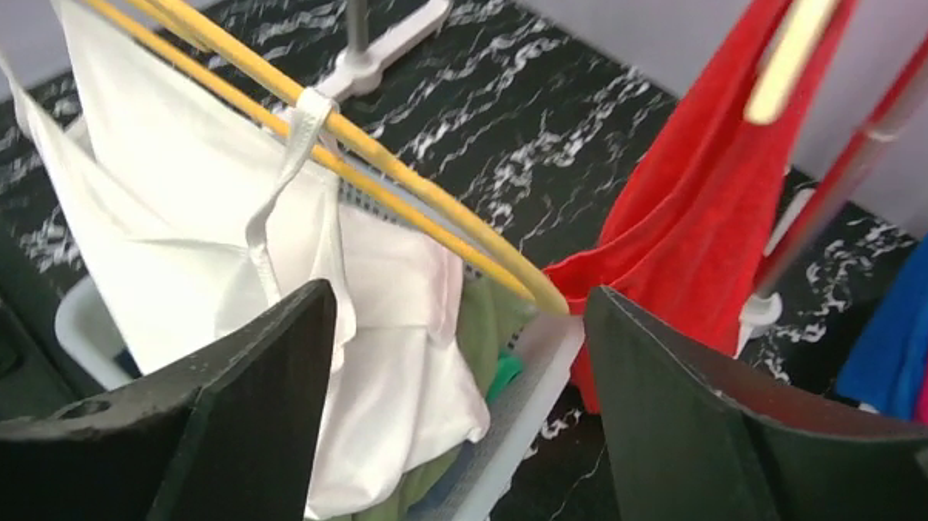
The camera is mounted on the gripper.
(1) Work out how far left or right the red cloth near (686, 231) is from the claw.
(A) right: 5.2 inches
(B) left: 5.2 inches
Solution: (A)
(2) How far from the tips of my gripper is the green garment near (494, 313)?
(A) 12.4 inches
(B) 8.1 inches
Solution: (A)
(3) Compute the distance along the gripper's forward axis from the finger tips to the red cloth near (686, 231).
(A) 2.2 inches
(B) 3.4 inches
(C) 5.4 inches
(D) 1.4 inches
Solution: (C)
